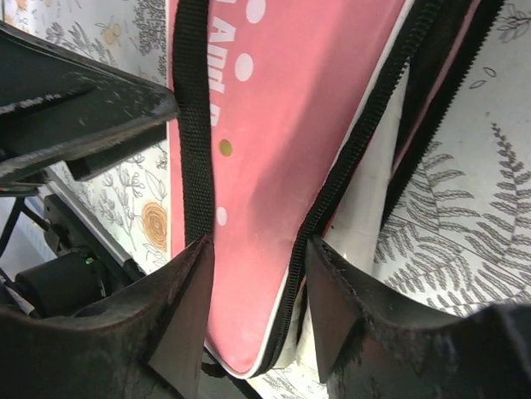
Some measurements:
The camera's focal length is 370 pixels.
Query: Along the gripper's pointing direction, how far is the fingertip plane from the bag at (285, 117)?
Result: The bag at (285, 117) is 1.4 inches ahead.
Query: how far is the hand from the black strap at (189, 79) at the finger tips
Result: 3.3 inches in a straight line.
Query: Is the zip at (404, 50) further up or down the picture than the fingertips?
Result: The zip at (404, 50) is further up in the picture.
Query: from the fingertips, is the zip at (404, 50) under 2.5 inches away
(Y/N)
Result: N
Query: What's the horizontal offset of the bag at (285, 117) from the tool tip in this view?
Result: 0.4 inches to the right, roughly.
